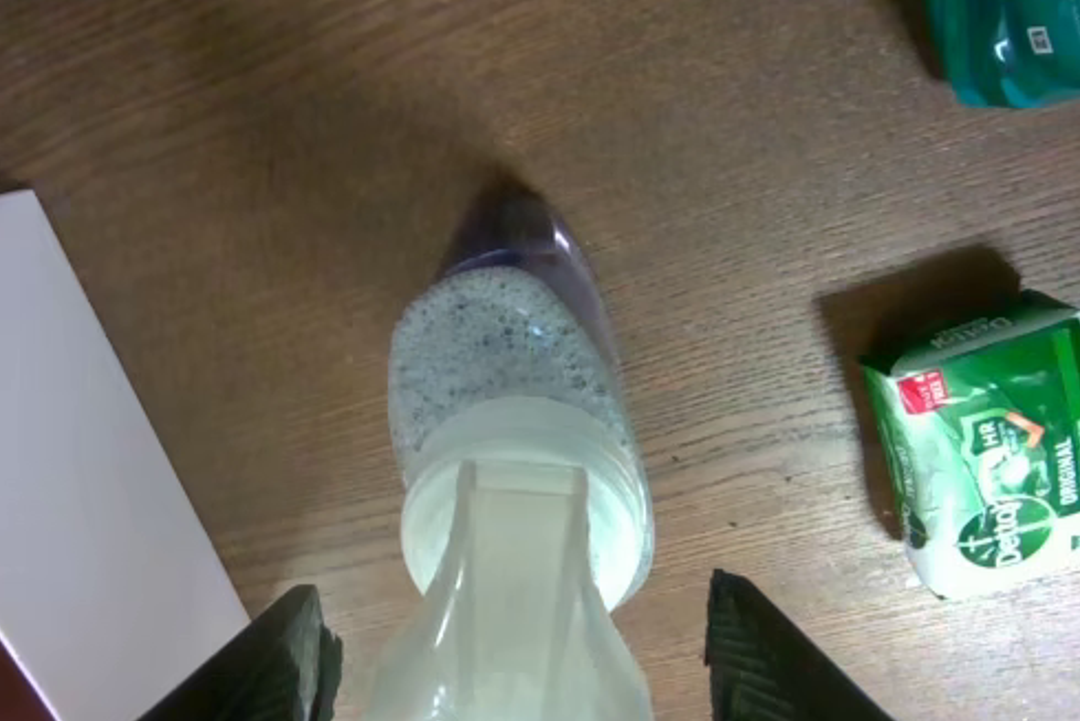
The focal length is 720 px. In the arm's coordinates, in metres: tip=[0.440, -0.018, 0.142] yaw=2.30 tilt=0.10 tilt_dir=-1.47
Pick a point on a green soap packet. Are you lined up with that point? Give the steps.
Green soap packet: pixel (990, 439)
Spot straight below the gripper: (485, 624)
Gap right in the picture ≈ 0.135 m
Gap up in the picture ≈ -0.028 m, ignoring height (the point only appears above the landing spot because of the viewpoint)
Picture right, in the arm's axes = (cos(yaw), sin(yaw)) = (cos(2.30), sin(2.30)) = (-0.666, 0.746)
Picture up, in the arm's axes = (-sin(yaw), cos(yaw)) = (-0.746, -0.666)
Move = gap right * picture right + gap up * picture up = 0.135 * (-0.666, 0.746) + (-0.028) * (-0.746, -0.666) = (-0.069, 0.119) m
Target = tip + move = (0.440, -0.018) + (-0.069, 0.119) = (0.371, 0.101) m
Length of the move = sqrt((-0.069)^2 + 0.119^2) = 0.138 m
Lined up (within 0.02 m)? 0.138 >= 0.02, so no
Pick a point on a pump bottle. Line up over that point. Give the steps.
Pump bottle: pixel (505, 386)
Spot straight below the gripper: (485, 624)
Gap right in the picture ≈ -0.001 m
Gap up in the picture ≈ 0.017 m
Picture right, in the arm's axes = (cos(yaw), sin(yaw)) = (cos(2.30), sin(2.30)) = (-0.666, 0.746)
Picture up, in the arm's axes = (-sin(yaw), cos(yaw)) = (-0.746, -0.666)
Move = gap right * picture right + gap up * picture up = -0.001 * (-0.666, 0.746) + 0.017 * (-0.746, -0.666) = (-0.012, -0.012) m
Target = tip + move = (0.440, -0.018) + (-0.012, -0.012) = (0.428, -0.030) m
Length of the move = sqrt((-0.012)^2 + (-0.012)^2) = 0.017 m
Lined up before the move (within 0.02 m)? 0.017 < 0.02, so yes
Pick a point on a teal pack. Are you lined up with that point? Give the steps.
Teal pack: pixel (1067, 23)
Spot straight below the gripper: (485, 624)
Gap right in the picture ≈ 0.110 m
Gap up in the picture ≈ 0.080 m
Picture right, in the arm's axes = (cos(yaw), sin(yaw)) = (cos(2.30), sin(2.30)) = (-0.666, 0.746)
Picture up, in the arm's axes = (-sin(yaw), cos(yaw)) = (-0.746, -0.666)
Move = gap right * picture right + gap up * picture up = 0.110 * (-0.666, 0.746) + 0.080 * (-0.746, -0.666) = (-0.133, 0.029) m
Target = tip + move = (0.440, -0.018) + (-0.133, 0.029) = (0.307, 0.011) m
Length of the move = sqrt((-0.133)^2 + 0.029^2) = 0.136 m
Lined up (within 0.02 m)? 0.136 >= 0.02, so no
